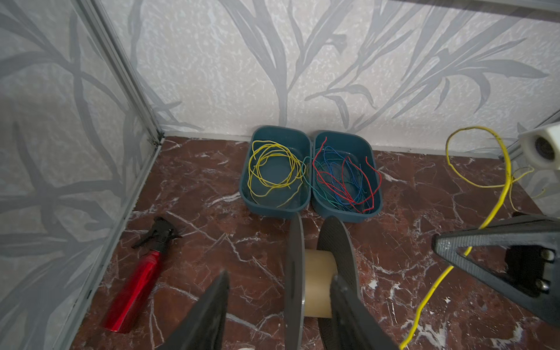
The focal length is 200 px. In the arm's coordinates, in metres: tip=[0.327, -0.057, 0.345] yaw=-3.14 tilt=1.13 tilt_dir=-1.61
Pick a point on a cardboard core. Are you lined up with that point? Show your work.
Cardboard core: pixel (319, 259)
Going straight down, the gripper lands at: (261, 324)
Offset right in the picture ≈ 0.082 m
Offset up in the picture ≈ 0.070 m
Picture right, in the arm's axes = (cos(yaw), sin(yaw)) = (cos(-3.14), sin(-3.14)) = (-1.000, -0.002)
Picture up, in the arm's axes = (-sin(yaw), cos(yaw)) = (0.002, -1.000)
Move = offset right × picture right + offset up × picture up = 0.082 × (-1.000, -0.002) + 0.070 × (0.002, -1.000) = (-0.082, -0.070) m
Target = tip + move = (0.327, -0.057) + (-0.082, -0.070) = (0.245, -0.127) m
Distance to move = √((-0.082)² + (-0.070)²) = 0.108 m
Lined up (within 0.02 m)? 0.108 ≥ 0.02, so no
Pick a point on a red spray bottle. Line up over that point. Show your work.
Red spray bottle: pixel (129, 302)
Going straight down, the gripper lands at: (261, 324)
Offset right in the picture ≈ -0.222 m
Offset up in the picture ≈ 0.027 m
Picture right, in the arm's axes = (cos(yaw), sin(yaw)) = (cos(-3.14), sin(-3.14)) = (-1.000, -0.002)
Picture up, in the arm's axes = (-sin(yaw), cos(yaw)) = (0.002, -1.000)
Move = offset right × picture right + offset up × picture up = -0.222 × (-1.000, -0.002) + 0.027 × (0.002, -1.000) = (0.222, -0.027) m
Target = tip + move = (0.327, -0.057) + (0.222, -0.027) = (0.549, -0.084) m
Distance to move = √(0.222² + (-0.027)²) = 0.224 m
Lined up before moving (within 0.02 m)? 0.224 ≥ 0.02, so no
